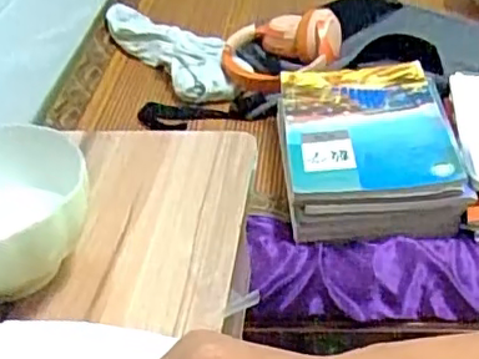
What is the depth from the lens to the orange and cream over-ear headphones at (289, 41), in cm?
112.4
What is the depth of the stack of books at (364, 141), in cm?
95.9
